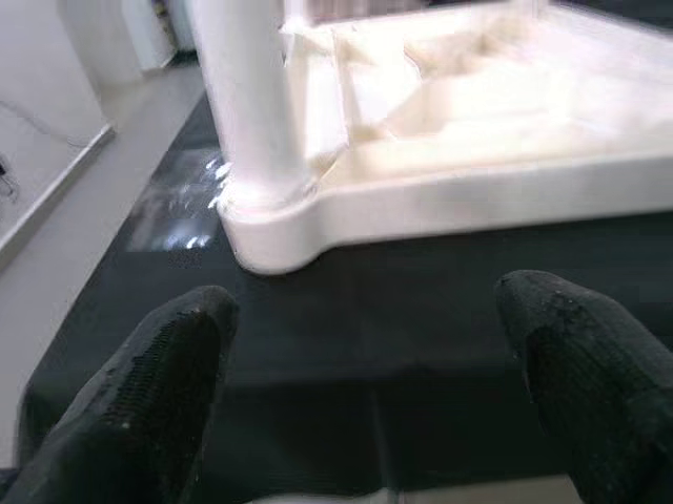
Between the point at (126, 303) and the point at (164, 180), the greater distance from the camera belongs to the point at (164, 180).
The segment joining the point at (433, 302) and the point at (623, 172) has a length of 11.2 cm.
The straight-line distance between the point at (206, 217) and the point at (304, 413) is 14.7 cm.
The camera sees the point at (206, 217) at a depth of 27.3 cm.
